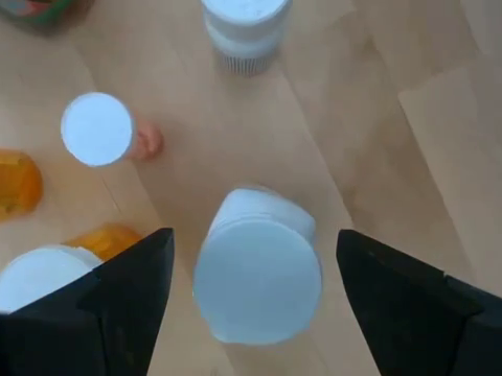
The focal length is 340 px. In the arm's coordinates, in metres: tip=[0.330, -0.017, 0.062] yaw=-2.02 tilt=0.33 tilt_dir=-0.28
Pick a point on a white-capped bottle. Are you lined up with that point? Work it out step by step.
White-capped bottle: pixel (257, 276)
Spot straight below the gripper: (258, 247)
Error right in the picture ≈ -0.001 m
Error up in the picture ≈ -0.005 m
Picture right, in the arm's axes = (cos(yaw), sin(yaw)) = (cos(-2.02), sin(-2.02)) = (-0.434, -0.901)
Picture up, in the arm's axes = (-sin(yaw), cos(yaw)) = (0.901, -0.434)
Move = error right * picture right + error up * picture up = -0.001 * (-0.434, -0.901) + (-0.005) * (0.901, -0.434) = (-0.004, 0.003) m
Goal = tip + move = (0.330, -0.017) + (-0.004, 0.003) = (0.326, -0.014) m
Length of the move = sqrt((-0.004)^2 + 0.003^2) = 0.005 m
Lined up (within 0.02 m)? 0.005 < 0.02, so yes
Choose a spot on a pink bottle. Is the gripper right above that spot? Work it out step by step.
Pink bottle: pixel (101, 130)
Spot straight below the gripper: (258, 247)
Error right in the picture ≈ -0.055 m
Error up in the picture ≈ 0.040 m
Picture right, in the arm's axes = (cos(yaw), sin(yaw)) = (cos(-2.02), sin(-2.02)) = (-0.434, -0.901)
Picture up, in the arm's axes = (-sin(yaw), cos(yaw)) = (0.901, -0.434)
Move = error right * picture right + error up * picture up = -0.055 * (-0.434, -0.901) + 0.040 * (0.901, -0.434) = (0.060, 0.032) m
Goal = tip + move = (0.330, -0.017) + (0.060, 0.032) = (0.390, 0.015) m
Length of the move = sqrt(0.060^2 + 0.032^2) = 0.068 m
Lined up (within 0.02 m)? 0.068 >= 0.02, so no
